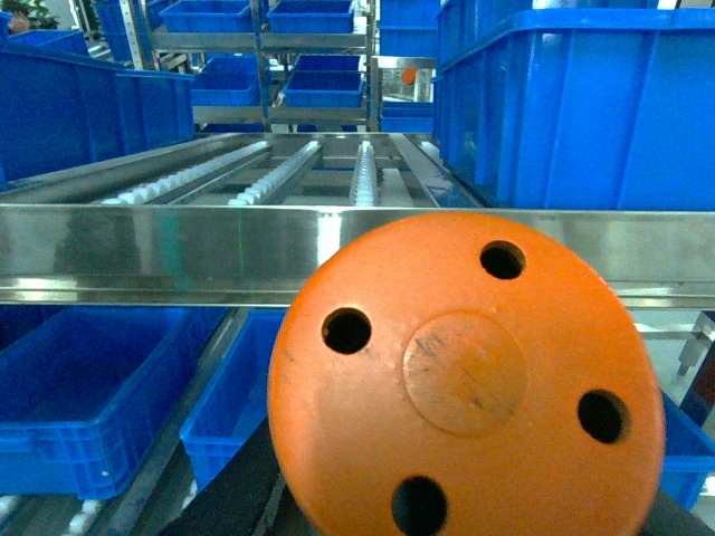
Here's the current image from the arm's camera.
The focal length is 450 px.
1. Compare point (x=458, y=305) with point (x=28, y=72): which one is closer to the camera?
point (x=458, y=305)
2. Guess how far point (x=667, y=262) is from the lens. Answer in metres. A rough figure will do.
0.40
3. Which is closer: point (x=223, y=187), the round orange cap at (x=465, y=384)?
round orange cap at (x=465, y=384)
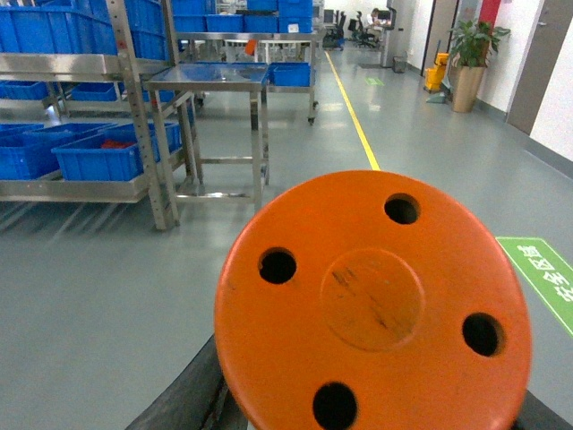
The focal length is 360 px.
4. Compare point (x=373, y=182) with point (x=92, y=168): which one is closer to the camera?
point (x=373, y=182)
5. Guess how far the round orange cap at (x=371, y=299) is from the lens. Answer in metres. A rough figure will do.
0.08
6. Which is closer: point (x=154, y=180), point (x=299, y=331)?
point (x=299, y=331)
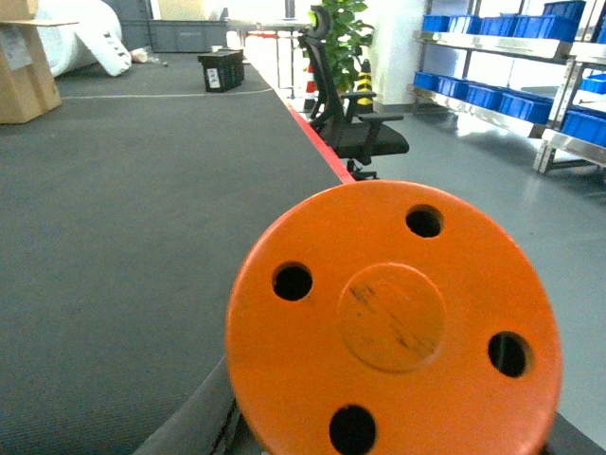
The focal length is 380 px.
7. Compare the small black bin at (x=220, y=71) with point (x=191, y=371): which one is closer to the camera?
point (x=191, y=371)
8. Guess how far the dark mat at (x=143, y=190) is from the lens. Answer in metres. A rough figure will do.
0.70
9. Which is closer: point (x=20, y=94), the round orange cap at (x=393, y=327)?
round orange cap at (x=393, y=327)
